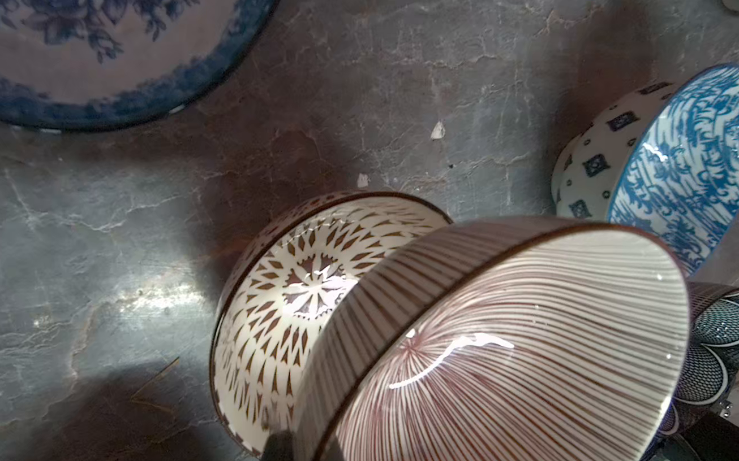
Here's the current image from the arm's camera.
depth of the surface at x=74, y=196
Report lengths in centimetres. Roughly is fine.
13 cm.
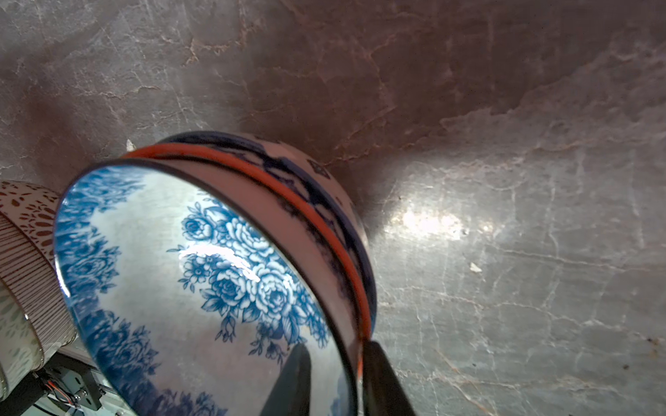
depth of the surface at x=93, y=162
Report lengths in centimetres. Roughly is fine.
21 cm.
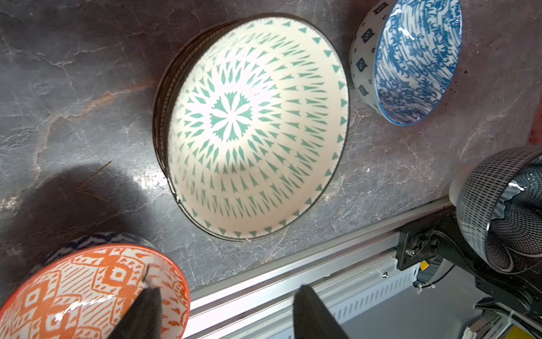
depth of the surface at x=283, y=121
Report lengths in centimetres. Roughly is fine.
20 cm.
